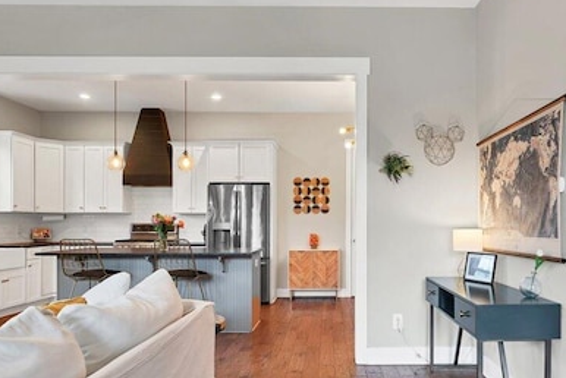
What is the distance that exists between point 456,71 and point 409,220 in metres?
1.31

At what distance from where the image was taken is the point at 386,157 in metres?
3.75

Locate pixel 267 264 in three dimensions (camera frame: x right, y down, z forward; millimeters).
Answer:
(-207, 1122, 6731)

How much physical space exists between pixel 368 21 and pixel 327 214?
157 inches

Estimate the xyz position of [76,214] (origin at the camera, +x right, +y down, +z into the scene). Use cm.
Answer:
(-331, 44, 783)

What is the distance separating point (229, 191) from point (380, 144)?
3488mm

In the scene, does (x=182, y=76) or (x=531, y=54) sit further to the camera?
(x=182, y=76)

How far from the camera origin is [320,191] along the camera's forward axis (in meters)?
7.43

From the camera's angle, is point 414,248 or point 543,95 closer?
point 543,95

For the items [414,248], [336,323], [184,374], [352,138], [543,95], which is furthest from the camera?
[352,138]

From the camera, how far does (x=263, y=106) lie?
23.5ft

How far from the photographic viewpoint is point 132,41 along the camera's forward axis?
405 cm

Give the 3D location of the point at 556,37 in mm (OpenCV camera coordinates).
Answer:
(1495, -827, 2415)

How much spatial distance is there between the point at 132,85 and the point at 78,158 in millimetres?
1872

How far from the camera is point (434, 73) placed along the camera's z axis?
3.79m

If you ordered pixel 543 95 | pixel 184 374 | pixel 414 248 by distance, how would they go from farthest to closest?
pixel 414 248 > pixel 543 95 > pixel 184 374

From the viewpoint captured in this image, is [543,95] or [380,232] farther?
[380,232]

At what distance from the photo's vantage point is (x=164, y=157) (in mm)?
7434

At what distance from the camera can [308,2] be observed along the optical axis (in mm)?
3852

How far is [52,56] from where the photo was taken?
409 cm

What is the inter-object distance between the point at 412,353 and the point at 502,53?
242cm

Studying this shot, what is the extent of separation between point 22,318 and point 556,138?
8.28 feet

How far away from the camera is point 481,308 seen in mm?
2296
